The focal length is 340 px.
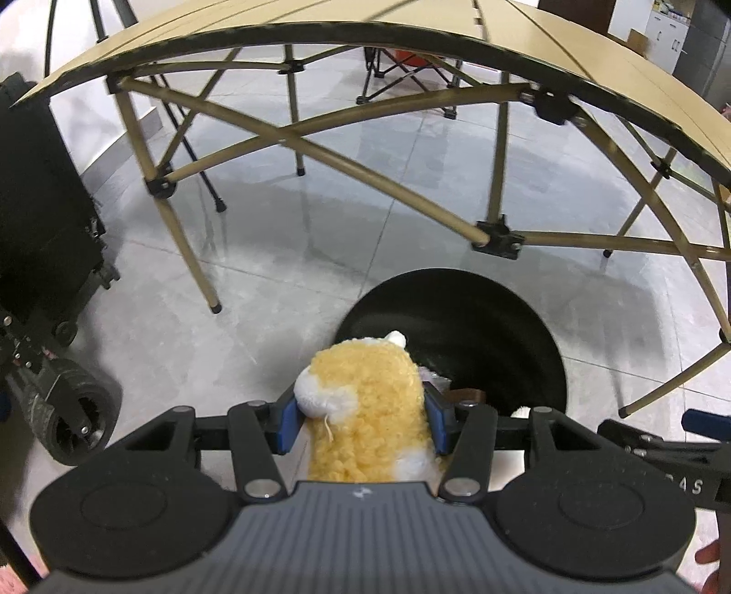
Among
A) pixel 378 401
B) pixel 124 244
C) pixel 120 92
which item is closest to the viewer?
pixel 378 401

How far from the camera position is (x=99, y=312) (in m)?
0.592

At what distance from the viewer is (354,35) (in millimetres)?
130

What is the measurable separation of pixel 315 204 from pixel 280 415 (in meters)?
0.709

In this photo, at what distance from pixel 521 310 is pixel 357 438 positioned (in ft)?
0.839

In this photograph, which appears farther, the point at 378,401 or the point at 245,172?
the point at 245,172

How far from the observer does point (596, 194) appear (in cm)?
84.6

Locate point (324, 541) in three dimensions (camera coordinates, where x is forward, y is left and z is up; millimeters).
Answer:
(45, 6, -38)

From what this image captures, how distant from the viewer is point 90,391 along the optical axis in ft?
1.316

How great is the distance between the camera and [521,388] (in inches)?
13.17

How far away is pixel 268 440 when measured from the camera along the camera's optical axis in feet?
0.314

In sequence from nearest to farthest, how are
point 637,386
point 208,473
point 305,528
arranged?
point 305,528 < point 208,473 < point 637,386

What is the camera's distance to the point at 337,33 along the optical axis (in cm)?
13.1

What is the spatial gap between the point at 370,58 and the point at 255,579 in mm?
1323

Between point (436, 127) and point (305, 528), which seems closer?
point (305, 528)

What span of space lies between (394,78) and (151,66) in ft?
4.038

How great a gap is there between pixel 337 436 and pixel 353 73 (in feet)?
4.972

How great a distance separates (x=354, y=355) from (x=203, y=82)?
171.8 centimetres

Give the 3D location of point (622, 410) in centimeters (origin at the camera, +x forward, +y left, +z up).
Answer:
(49.6, -49.9, -20.1)

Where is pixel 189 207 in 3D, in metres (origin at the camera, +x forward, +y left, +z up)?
(0.756, 0.440, 0.247)

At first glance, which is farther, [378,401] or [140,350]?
[140,350]

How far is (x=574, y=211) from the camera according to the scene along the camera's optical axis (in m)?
0.790

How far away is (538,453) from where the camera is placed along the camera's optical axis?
0.226 feet
